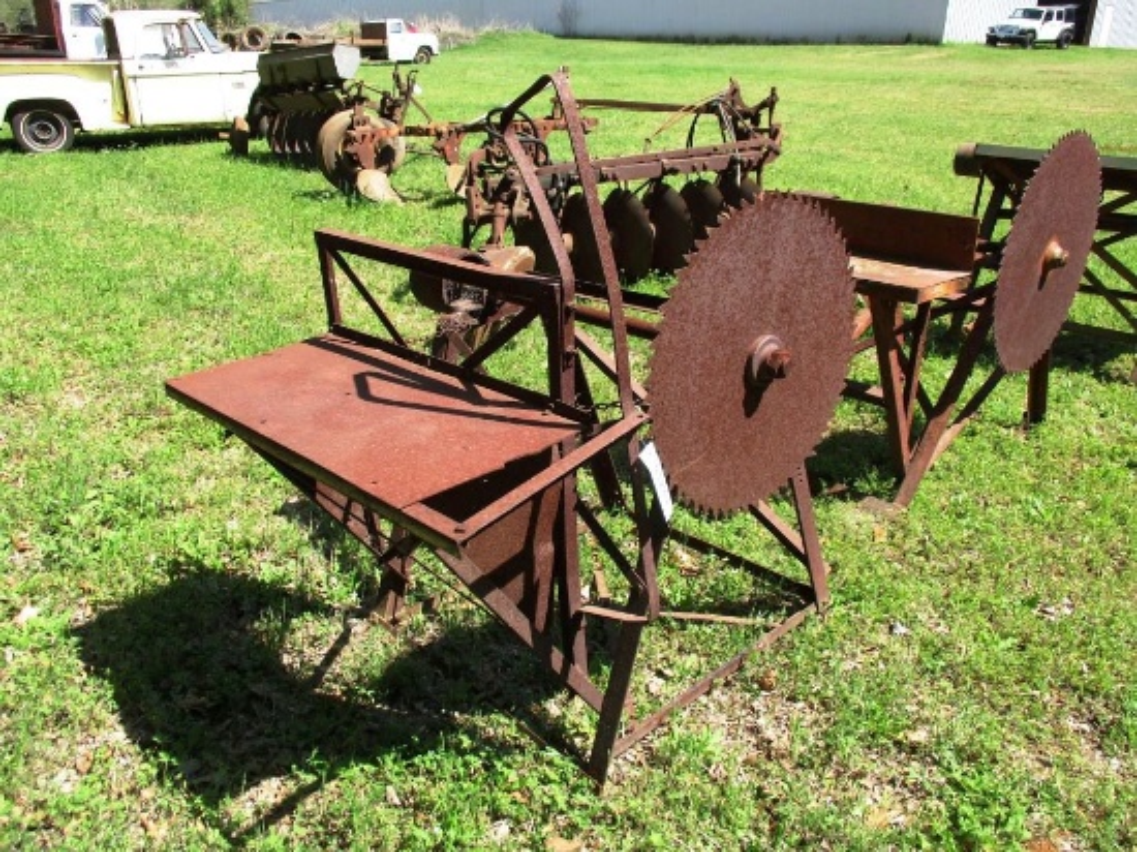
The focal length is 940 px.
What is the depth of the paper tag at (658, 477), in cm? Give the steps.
Edges: (643, 444), (672, 516)
True size ≈ 19.0 cm
Size in the image = sqrt((672 - 643)^2 + (516 - 444)^2) = 78 px
Depth = focal length * true size / size in the image = 940 * 19.0 / 78 = 229.0 cm
